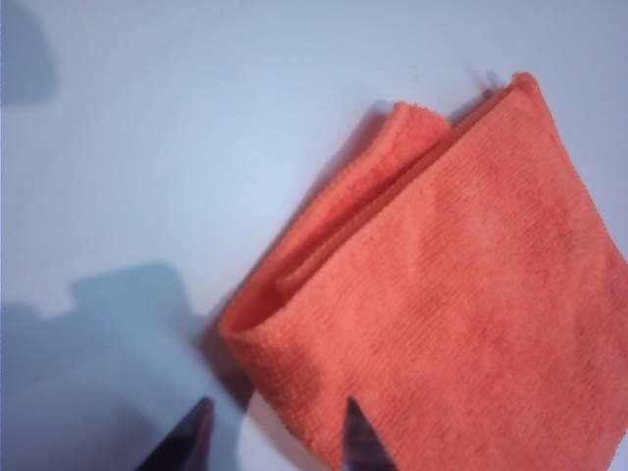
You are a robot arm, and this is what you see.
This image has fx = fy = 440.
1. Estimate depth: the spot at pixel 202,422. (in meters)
0.086
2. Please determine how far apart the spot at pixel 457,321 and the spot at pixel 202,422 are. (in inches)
4.0
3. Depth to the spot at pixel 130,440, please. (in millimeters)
115
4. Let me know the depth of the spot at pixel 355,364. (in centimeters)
13.5
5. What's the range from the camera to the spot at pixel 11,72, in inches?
4.3
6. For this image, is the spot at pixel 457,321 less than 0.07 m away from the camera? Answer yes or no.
no
